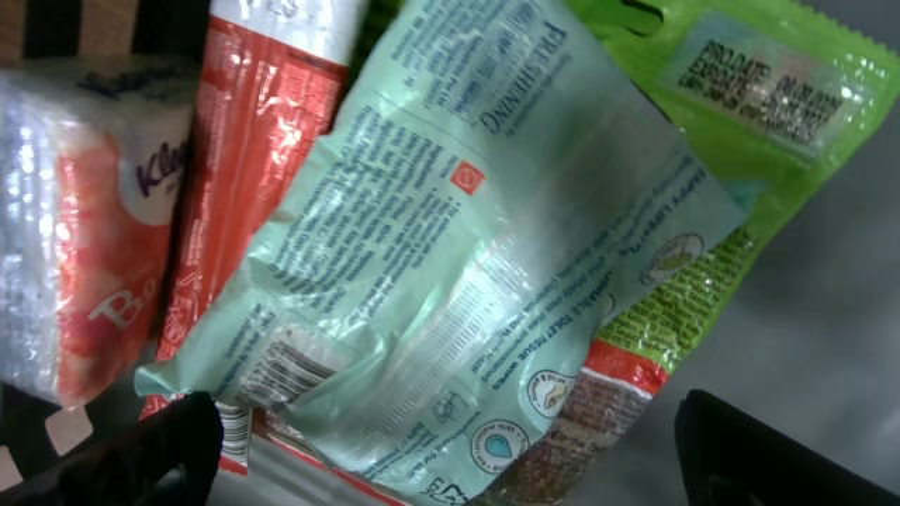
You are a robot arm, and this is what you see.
Input: After a horizontal flip of the picture, would the green pouch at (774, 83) sit further to the right or left than the pale blue packet at (504, 198)?
Output: left
Input: Which way should a wrist camera swing, left or right, to re-center its view from the green pouch to the pale blue packet at (504, 198)?
Output: left
